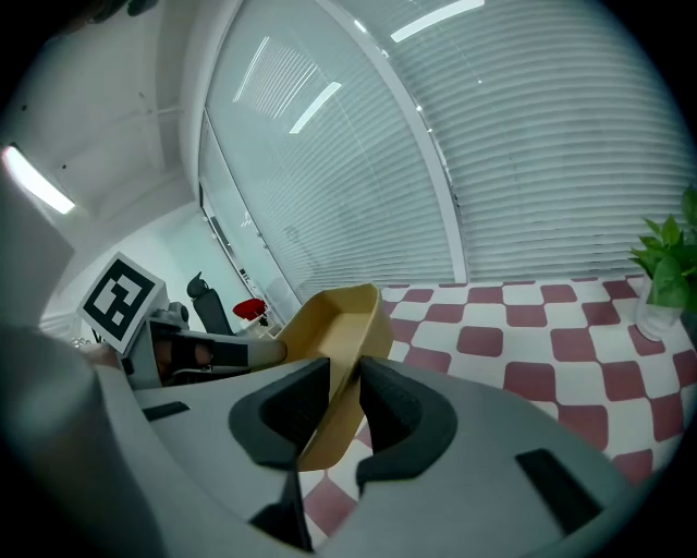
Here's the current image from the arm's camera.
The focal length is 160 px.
Input: Depth ordering question: pixel (273, 289) in front of pixel (492, 242) relative to the camera?
(1) No
(2) Yes
Output: 1
Input: What is the depth value of pixel (441, 302)?
(1) 0.144 m
(2) 0.373 m
(3) 0.232 m
Output: 2
Input: Pixel (424, 231) is how far from the camera?
(1) 0.424 m
(2) 0.282 m
Output: 1
Input: please estimate depth for pixel (223, 157)
(1) 1.579 m
(2) 0.867 m
Output: 2
Input: distance from pixel (317, 347) to pixel (441, 302)?
(1) 0.601 m
(2) 0.340 m
Output: 2
Input: How far back from the lens is pixel (418, 324)?
(1) 0.350 m
(2) 0.117 m
(3) 0.203 m
(4) 0.068 m
Output: 1
Input: Depth of pixel (317, 347) from the viewer?
(1) 0.088 m
(2) 0.163 m
Output: 2
